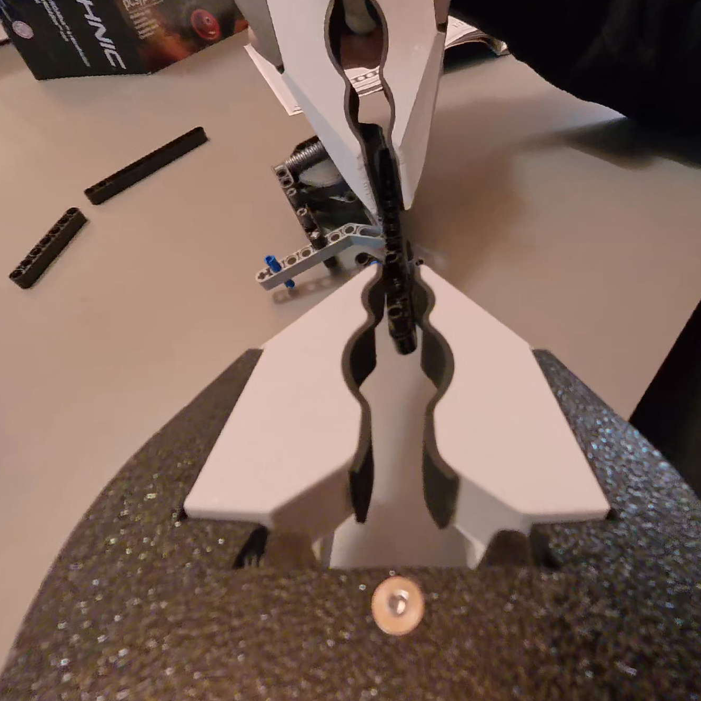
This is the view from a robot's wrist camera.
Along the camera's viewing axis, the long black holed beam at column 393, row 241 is 152 mm out.
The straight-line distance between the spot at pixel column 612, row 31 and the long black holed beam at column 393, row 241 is 192 mm.
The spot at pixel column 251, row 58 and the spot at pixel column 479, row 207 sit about 260 mm from each other.
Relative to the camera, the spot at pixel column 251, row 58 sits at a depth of 359 mm.
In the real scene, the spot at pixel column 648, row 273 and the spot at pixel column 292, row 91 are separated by 196 mm, point to point.
